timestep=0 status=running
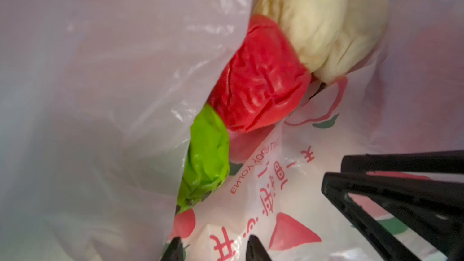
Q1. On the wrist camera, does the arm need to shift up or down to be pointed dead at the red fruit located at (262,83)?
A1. up

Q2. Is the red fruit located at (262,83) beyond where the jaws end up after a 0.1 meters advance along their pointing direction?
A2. nope

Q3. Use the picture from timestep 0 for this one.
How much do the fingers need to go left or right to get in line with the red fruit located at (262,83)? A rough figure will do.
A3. right by 0.03 meters

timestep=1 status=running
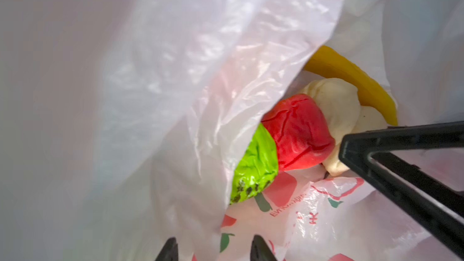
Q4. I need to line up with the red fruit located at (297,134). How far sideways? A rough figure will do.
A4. right by 0.07 meters

